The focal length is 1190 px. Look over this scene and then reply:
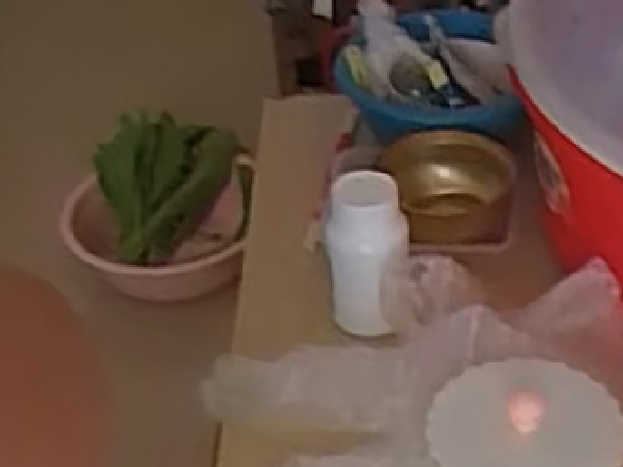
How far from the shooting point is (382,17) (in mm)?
961

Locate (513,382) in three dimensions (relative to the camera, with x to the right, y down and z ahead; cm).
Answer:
(10.0, 7.4, 58.8)

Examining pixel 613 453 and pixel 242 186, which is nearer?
pixel 613 453

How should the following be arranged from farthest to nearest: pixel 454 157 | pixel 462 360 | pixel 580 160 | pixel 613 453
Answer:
pixel 454 157 → pixel 580 160 → pixel 462 360 → pixel 613 453

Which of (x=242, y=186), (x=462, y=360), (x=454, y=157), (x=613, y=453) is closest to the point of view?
(x=613, y=453)

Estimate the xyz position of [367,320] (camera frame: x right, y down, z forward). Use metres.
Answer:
(0.036, 0.056, 0.762)

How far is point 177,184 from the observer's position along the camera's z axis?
2.253 metres

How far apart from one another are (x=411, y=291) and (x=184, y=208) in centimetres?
152.2

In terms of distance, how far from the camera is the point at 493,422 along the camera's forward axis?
573mm

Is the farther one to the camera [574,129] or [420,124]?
[420,124]

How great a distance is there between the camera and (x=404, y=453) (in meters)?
0.628

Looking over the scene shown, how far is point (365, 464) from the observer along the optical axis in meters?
0.643

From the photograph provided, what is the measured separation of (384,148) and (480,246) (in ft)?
0.450

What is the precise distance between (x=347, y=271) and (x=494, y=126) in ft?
0.622

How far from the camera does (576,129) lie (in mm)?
669

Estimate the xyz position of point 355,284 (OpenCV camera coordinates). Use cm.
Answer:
(2.7, 3.2, 74.8)

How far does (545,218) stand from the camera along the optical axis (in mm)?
798

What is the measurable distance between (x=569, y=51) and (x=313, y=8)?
6.022 ft

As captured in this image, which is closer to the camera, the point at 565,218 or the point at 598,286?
the point at 598,286

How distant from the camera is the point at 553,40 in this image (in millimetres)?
705

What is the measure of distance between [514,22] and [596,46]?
78 millimetres

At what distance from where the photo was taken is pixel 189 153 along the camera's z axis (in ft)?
7.453

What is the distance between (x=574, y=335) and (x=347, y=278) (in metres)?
0.150
